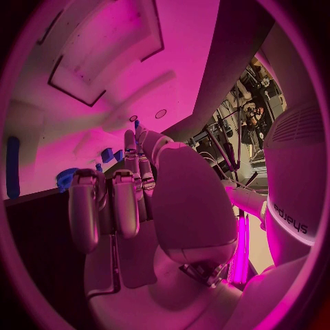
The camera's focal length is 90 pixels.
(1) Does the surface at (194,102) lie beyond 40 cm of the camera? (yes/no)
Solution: No.
